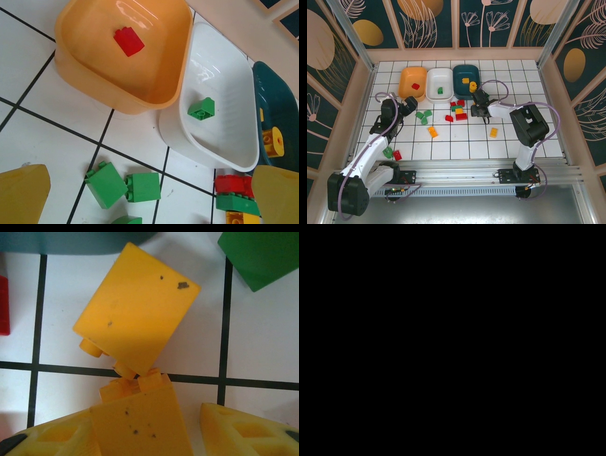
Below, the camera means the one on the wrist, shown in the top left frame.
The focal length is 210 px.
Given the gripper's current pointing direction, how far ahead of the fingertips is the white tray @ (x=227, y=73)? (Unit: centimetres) Approximately 34.7 centimetres.
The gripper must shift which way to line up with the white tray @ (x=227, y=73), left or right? Right.
